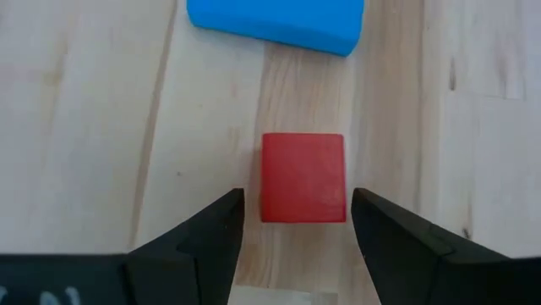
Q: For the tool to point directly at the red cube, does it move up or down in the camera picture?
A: Up.
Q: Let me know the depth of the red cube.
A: Approx. 0.094 m.
